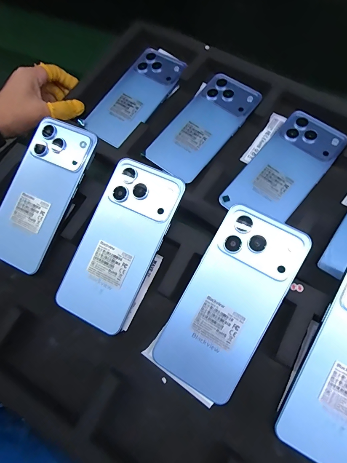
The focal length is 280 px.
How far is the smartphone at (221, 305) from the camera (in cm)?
24.6
